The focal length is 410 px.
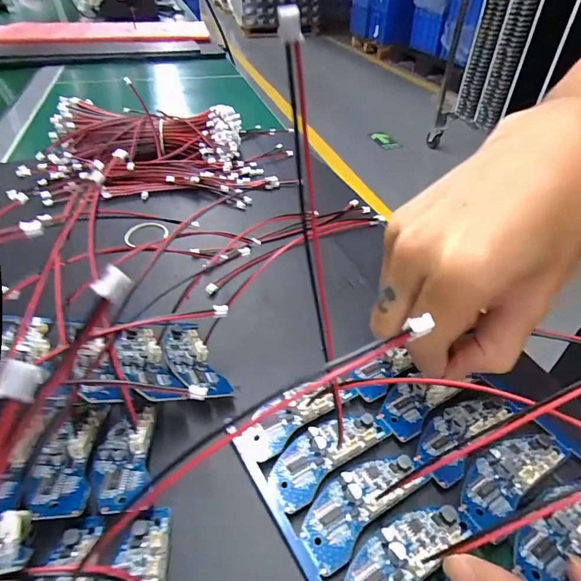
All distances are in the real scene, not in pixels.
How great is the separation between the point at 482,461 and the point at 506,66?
216.8 cm

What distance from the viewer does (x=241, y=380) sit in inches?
9.19

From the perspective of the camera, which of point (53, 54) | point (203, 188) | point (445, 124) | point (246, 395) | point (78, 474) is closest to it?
point (78, 474)

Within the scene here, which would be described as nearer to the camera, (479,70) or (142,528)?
(142,528)

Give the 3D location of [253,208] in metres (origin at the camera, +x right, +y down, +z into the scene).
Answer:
(-0.036, -0.079, 0.394)

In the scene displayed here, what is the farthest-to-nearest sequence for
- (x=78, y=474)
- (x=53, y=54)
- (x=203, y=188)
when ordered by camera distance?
(x=53, y=54), (x=203, y=188), (x=78, y=474)

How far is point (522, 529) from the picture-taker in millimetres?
167

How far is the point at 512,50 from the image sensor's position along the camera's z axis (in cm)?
180.0

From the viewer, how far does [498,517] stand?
170 mm

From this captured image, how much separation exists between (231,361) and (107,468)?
0.287 feet

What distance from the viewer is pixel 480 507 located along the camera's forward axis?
173 mm

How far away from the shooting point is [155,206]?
0.40 meters

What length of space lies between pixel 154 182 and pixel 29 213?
0.12m

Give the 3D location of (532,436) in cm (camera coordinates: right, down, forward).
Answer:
(11.8, 7.1, 19.9)

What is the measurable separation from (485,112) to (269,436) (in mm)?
2360

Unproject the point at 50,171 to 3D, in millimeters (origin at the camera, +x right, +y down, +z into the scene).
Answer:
(-243, -121, 413)

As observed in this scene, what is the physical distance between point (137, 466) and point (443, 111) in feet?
8.28

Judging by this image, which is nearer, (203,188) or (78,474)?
(78,474)

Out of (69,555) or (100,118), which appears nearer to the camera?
(69,555)

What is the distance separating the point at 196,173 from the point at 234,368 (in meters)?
0.25

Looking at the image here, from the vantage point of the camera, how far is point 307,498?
0.578 ft

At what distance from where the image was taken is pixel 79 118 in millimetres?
430

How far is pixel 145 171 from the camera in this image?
0.41 meters
